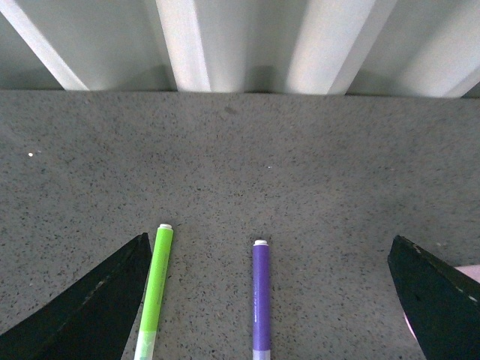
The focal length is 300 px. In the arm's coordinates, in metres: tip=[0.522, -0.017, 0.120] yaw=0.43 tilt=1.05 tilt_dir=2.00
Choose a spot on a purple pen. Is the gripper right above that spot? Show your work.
Purple pen: pixel (260, 294)
Going straight down, the gripper lands at: (244, 316)
Error right in the picture: about 0.014 m
Error up in the picture: about 0.018 m
Picture right, in the arm's axes = (cos(yaw), sin(yaw)) = (cos(0.43), sin(0.43)) = (0.909, 0.417)
Picture up, in the arm's axes = (-sin(yaw), cos(yaw)) = (-0.417, 0.909)
Move = error right * picture right + error up * picture up = 0.014 * (0.909, 0.417) + 0.018 * (-0.417, 0.909) = (0.005, 0.022) m
Goal = tip + move = (0.522, -0.017) + (0.005, 0.022) = (0.527, 0.005) m
Distance to move = sqrt(0.005^2 + 0.022^2) = 0.023 m
Lined up (within 0.02 m)? 0.023 >= 0.02, so no
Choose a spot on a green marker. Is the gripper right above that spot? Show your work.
Green marker: pixel (155, 289)
Going straight down, the gripper lands at: (244, 316)
Error right in the picture: about -0.084 m
Error up in the picture: about 0.021 m
Picture right, in the arm's axes = (cos(yaw), sin(yaw)) = (cos(0.43), sin(0.43)) = (0.909, 0.417)
Picture up, in the arm's axes = (-sin(yaw), cos(yaw)) = (-0.417, 0.909)
Move = error right * picture right + error up * picture up = -0.084 * (0.909, 0.417) + 0.021 * (-0.417, 0.909) = (-0.085, -0.016) m
Goal = tip + move = (0.522, -0.017) + (-0.085, -0.016) = (0.437, -0.033) m
Distance to move = sqrt((-0.085)^2 + (-0.016)^2) = 0.086 m
Lined up (within 0.02 m)? 0.086 >= 0.02, so no
